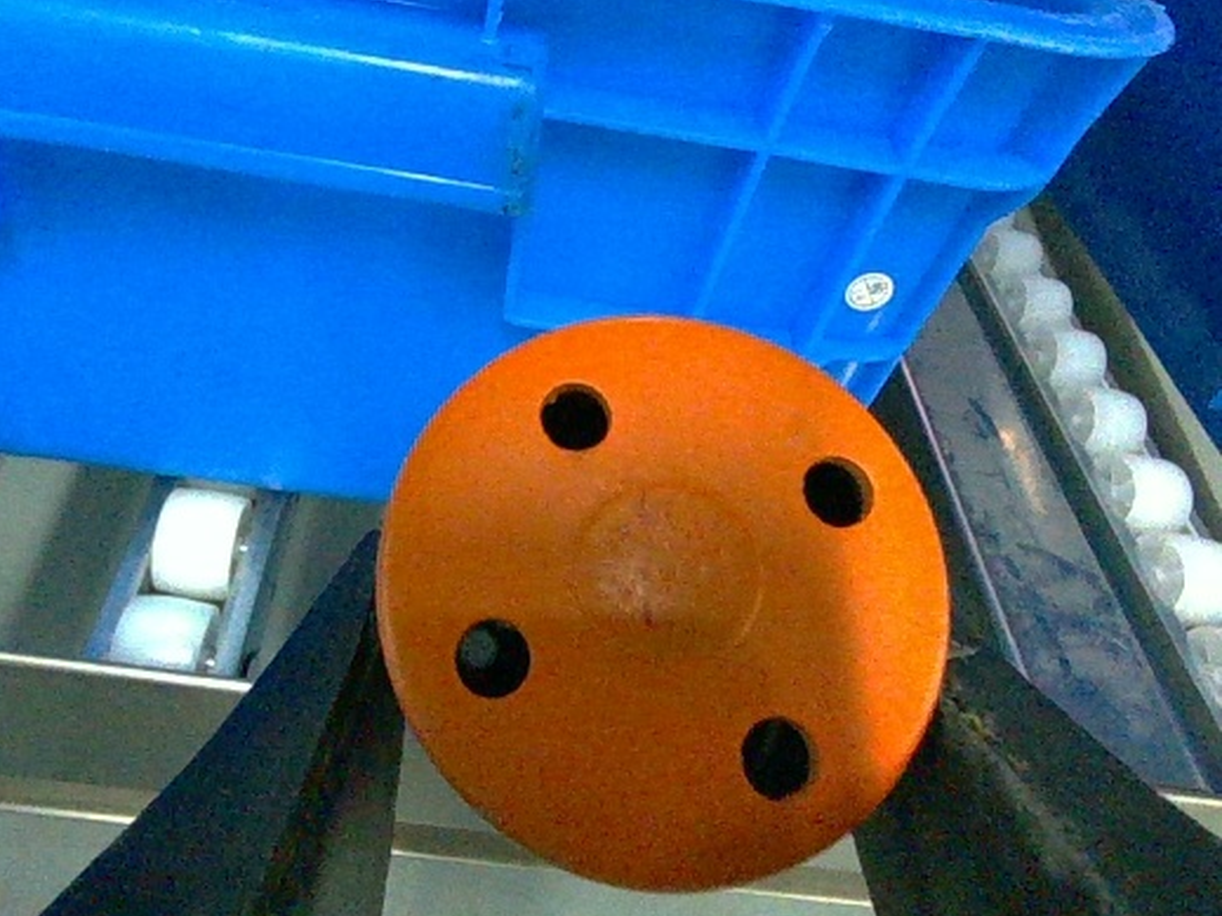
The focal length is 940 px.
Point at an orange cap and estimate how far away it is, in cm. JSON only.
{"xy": [662, 596], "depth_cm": 7.1}
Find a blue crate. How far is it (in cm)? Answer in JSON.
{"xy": [307, 156], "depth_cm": 15.0}
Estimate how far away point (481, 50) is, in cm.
14.5
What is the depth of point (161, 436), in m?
0.226
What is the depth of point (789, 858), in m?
0.069
